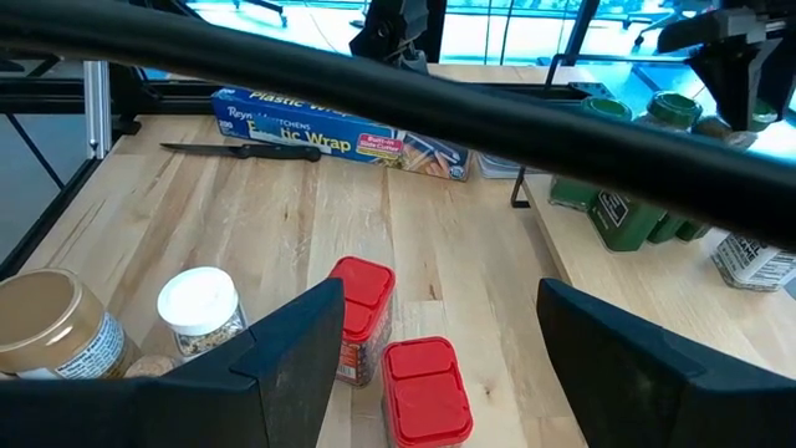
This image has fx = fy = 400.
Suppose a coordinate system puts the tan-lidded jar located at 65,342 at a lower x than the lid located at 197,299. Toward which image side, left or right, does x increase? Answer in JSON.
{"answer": "right"}
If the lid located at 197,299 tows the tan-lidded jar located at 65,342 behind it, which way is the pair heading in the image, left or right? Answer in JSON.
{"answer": "right"}
